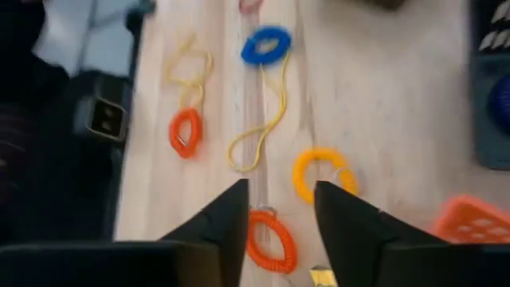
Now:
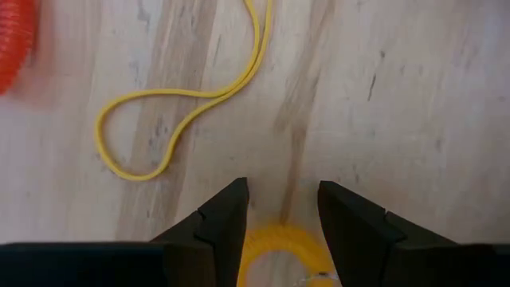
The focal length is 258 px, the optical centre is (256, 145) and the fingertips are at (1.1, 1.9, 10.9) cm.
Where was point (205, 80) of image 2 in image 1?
[265, 121]
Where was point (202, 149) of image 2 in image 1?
[271, 149]
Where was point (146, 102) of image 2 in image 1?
[245, 138]
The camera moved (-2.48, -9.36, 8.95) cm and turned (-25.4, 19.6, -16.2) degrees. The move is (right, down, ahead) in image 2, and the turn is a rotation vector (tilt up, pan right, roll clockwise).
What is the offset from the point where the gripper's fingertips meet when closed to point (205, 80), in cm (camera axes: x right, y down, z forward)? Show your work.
Same point in image 1: (265, 121)
Lens distortion: small
Without the rotation = (265, 121) rotated by (25.4, -19.6, 16.2) degrees = (195, -22)
Parallax in y = -22 − 80 = -102 px
Pixels from centre = -22 − 145 = -167 px
Depth = (focal length × move down − pixels from centre × move ahead) ÷ parallax = (258 × (-9.36) − (-167) × 8.95) ÷ (-102) = (-2414.88 − (-1494.65)) ÷ (-102) = -920.23 ÷ (-102) = 9.0 cm
Right of the camera = (x − centre x) × depth ÷ focal length = (205 − 256) × 9.0 ÷ 258 = -1.8 cm
Down from the camera = (y − centre y) × depth ÷ focal length = (80 − 145) × 9.0 ÷ 258 = -2.3 cm
Offset = (right, down, depth) − fingertips = (-1.8, -2.3, 9.0) − (1.1, 1.9, 10.9) = (-2.9, -4.2, -1.9) cm
Between the fingers? no
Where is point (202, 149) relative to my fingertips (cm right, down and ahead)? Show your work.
Same point in image 1: (271, 149)
Lens distortion: small
Without the rotation = (271, 149) rotated by (25.4, -19.6, 16.2) degrees = (194, 16)
Parallax in y = 16 − 149 = -133 px
Pixels from centre = 16 − 145 = -129 px
Depth = (focal length × move down − pixels from centre × move ahead) ÷ parallax = (258 × (-9.36) − (-129) × 8.95) ÷ (-133) = (-2414.88 − (-1154.55)) ÷ (-133) = -1260.33 ÷ (-133) = 9.5 cm
Right of the camera = (x − centre x) × depth ÷ focal length = (202 − 256) × 9.5 ÷ 258 = -2.0 cm
Down from the camera = (y − centre y) × depth ÷ focal length = (149 − 145) × 9.5 ÷ 258 = 0.1 cm
Offset = (right, down, depth) − fingertips = (-2.0, 0.1, 9.5) − (1.1, 1.9, 10.9) = (-3.1, -1.8, -1.4) cm
Between the fingers? no
